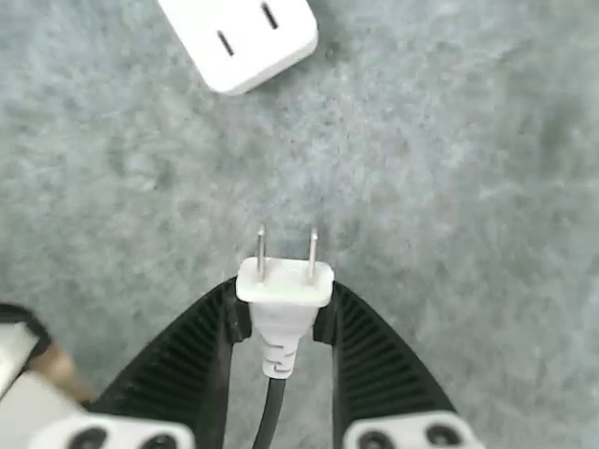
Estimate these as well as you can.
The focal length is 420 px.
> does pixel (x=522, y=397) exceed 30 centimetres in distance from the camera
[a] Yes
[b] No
[b]
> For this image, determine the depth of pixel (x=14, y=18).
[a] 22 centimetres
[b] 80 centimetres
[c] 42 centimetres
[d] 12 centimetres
[d]
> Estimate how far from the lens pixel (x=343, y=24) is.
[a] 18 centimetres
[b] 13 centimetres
[b]
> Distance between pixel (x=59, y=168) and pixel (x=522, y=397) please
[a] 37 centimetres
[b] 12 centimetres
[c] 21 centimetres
[c]
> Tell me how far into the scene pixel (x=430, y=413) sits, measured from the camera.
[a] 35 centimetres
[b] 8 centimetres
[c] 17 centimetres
[b]
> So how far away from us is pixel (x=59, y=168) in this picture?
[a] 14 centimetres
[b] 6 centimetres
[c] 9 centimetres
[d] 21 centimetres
[a]
